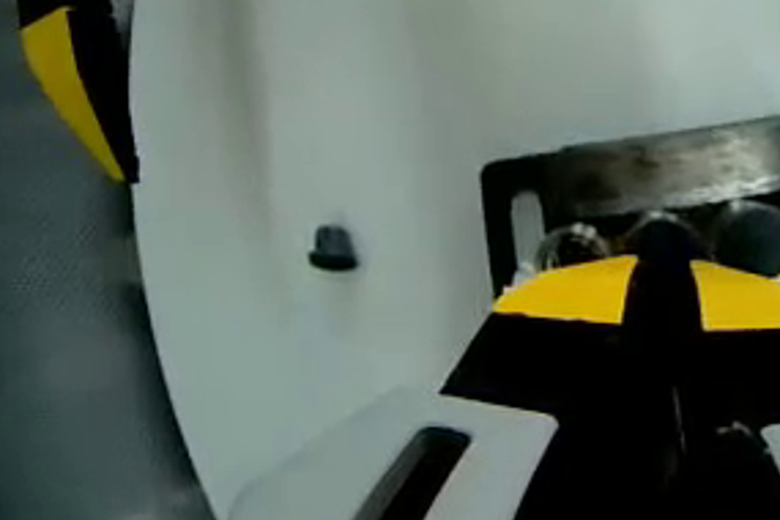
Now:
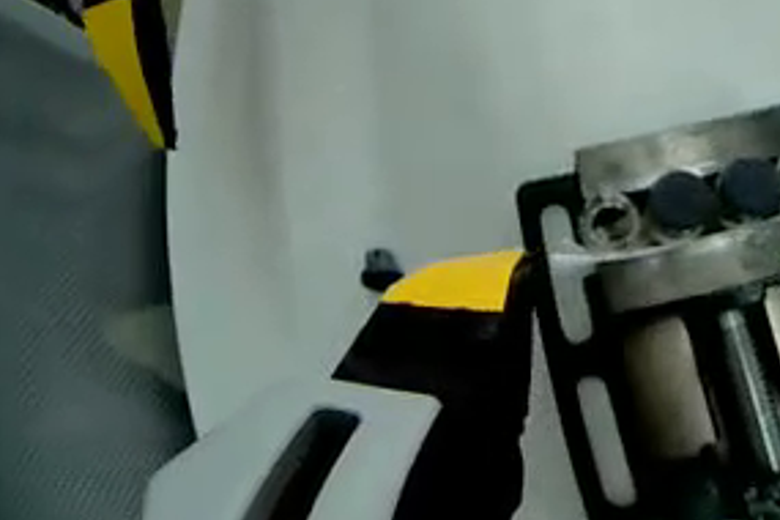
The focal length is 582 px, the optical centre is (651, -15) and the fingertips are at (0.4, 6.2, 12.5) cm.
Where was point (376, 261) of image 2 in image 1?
[327, 241]
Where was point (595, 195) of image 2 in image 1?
[563, 212]
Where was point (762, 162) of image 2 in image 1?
out of view
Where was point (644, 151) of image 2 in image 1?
[633, 163]
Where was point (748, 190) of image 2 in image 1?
[757, 249]
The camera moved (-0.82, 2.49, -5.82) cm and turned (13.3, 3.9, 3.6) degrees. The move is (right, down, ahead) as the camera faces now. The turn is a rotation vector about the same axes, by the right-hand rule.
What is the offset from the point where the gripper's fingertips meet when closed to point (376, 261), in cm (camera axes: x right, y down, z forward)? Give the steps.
Same point in image 1: (327, 241)
Lens distortion: large, but it has little effect on this depth
With the camera's turn undone = (327, 241) rotated by (-13.3, -3.9, -3.6) degrees = (241, 469)
Parallax in y = 469 − 261 = 208 px
Pixels from centre = 469 − (-15) = 484 px
Depth = (focal length × move down − pixels from centre × move ahead) ÷ parallax = (582 × 2.49 − 484 × (-5.82)) ÷ 208 = (1449.18 − (-2816.88)) ÷ 208 = 4266.06 ÷ 208 = 20.5 cm
Right of the camera ≈ -11.6 cm
Down from the camera ≈ 11.6 cm
Offset = (right, down, depth) − fingertips = (-11.6, 11.6, 20.5) − (0.4, 6.2, 12.5) = (-12.0, 5.4, 8.0) cm
Would closing now pinch that exact spot? no
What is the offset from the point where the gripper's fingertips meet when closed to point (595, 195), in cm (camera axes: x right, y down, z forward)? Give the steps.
Same point in image 1: (563, 212)
Lens distortion: small
With the camera's turn undone = (563, 212) rotated by (-13.3, -3.9, -3.6) degrees = (528, 399)
Parallax in y = 399 − 195 = 204 px
Pixels from centre = 399 − (-15) = 414 px
Depth = (focal length × move down − pixels from centre × move ahead) ÷ parallax = (582 × 2.49 − 414 × (-5.82)) ÷ 204 = (1449.18 − (-2409.48)) ÷ 204 = 3858.66 ÷ 204 = 18.9 cm
Right of the camera ≈ -1.9 cm
Down from the camera ≈ 7.2 cm
Offset = (right, down, depth) − fingertips = (-1.9, 7.2, 18.9) − (0.4, 6.2, 12.5) = (-2.3, 1.0, 6.4) cm
Would closing now pinch that exact spot? no
